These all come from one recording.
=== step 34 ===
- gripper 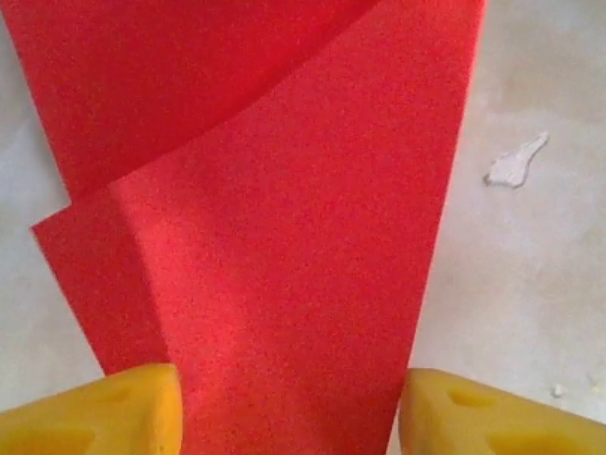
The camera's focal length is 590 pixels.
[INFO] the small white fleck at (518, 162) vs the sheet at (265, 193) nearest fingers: the sheet
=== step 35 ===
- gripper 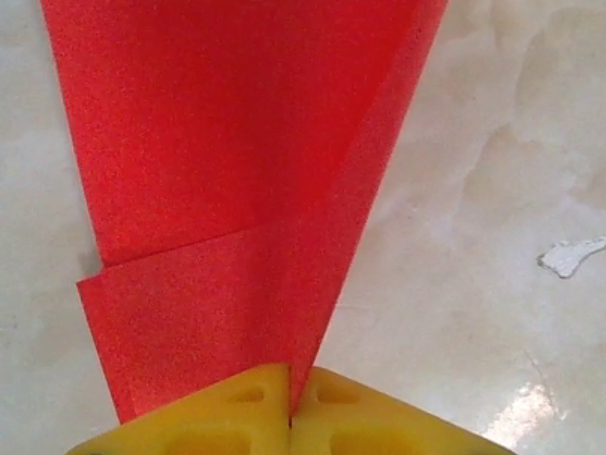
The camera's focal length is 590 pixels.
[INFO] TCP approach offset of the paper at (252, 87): 4.3 cm
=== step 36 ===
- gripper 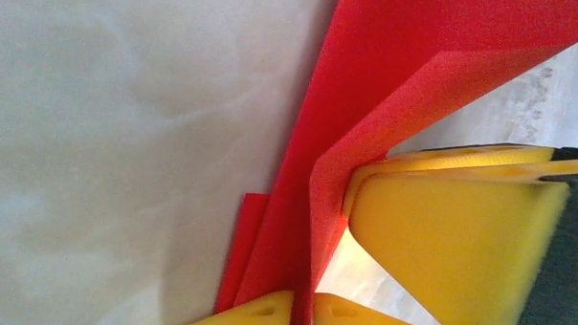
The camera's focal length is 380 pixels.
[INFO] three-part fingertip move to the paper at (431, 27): right 3.0 cm, up 6.4 cm, forward 2.5 cm
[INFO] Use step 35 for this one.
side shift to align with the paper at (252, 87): left 0.8 cm
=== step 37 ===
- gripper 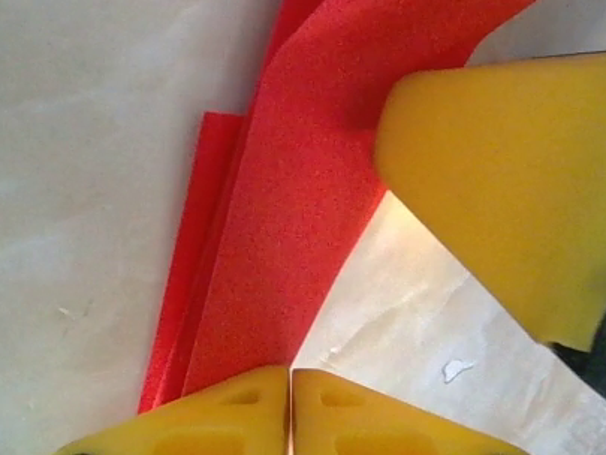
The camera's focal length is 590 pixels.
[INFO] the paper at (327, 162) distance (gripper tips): 3.8 cm
